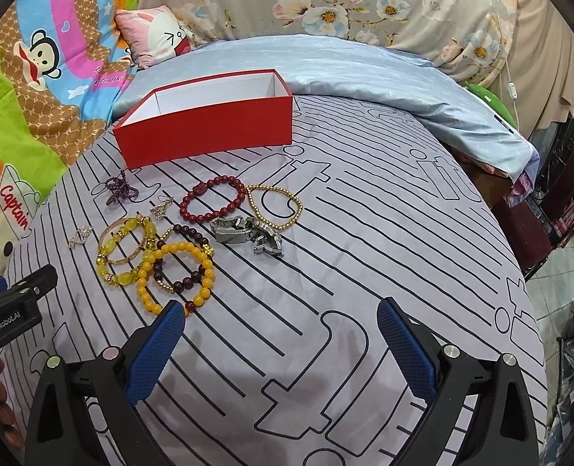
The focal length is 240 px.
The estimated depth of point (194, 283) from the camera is seven inches.
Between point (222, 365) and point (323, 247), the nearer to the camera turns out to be point (222, 365).
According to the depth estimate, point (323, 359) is five inches from the camera.
